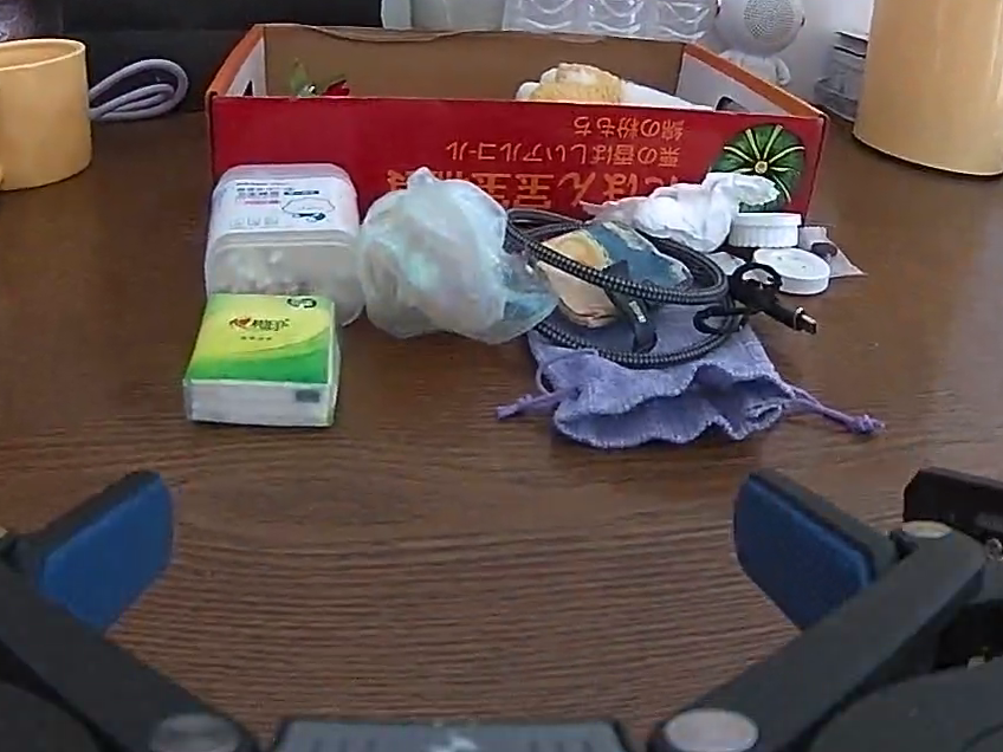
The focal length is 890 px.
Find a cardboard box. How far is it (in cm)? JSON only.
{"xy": [564, 141], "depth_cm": 44.3}
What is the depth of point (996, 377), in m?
0.342
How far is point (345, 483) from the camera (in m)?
0.267
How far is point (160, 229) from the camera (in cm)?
44.1
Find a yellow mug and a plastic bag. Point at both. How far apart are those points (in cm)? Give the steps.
Yellow mug: pixel (12, 98), depth ≈ 46.5 cm
Plastic bag: pixel (433, 258), depth ≈ 31.8 cm
Offset in the image plane ≈ 26.8 cm
Depth offset = 46.5 - 31.8 = 14.7 cm
Distance = √(offset in the image plane² + depth offset²) = √(26.8² + 14.7²) = 30.6 cm
